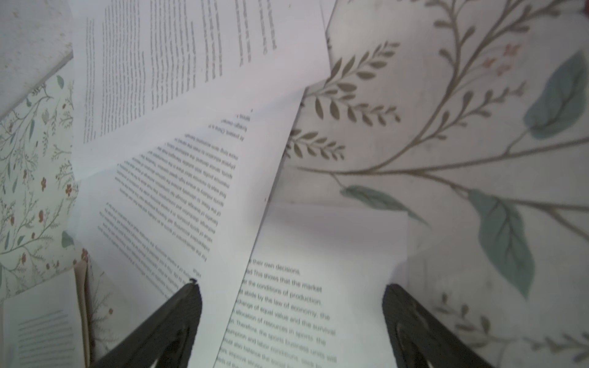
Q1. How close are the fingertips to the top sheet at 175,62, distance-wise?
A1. 19.4 cm

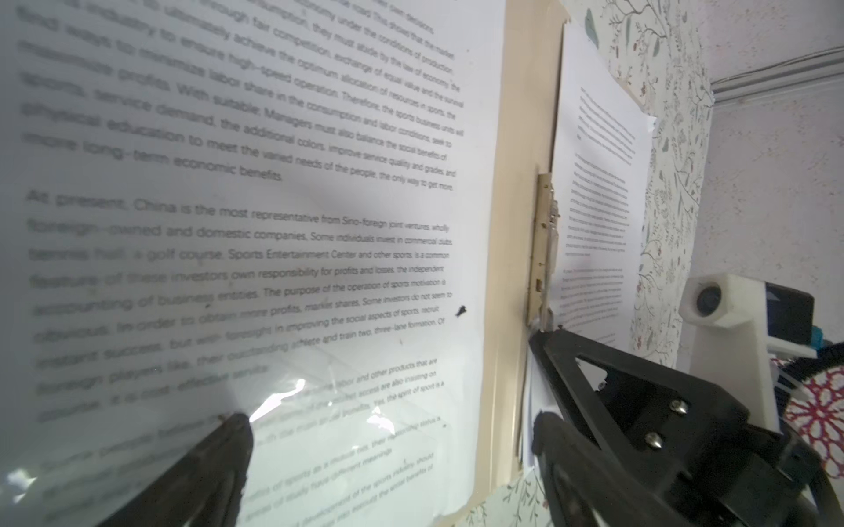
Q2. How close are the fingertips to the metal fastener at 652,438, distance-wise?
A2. 14.8 cm

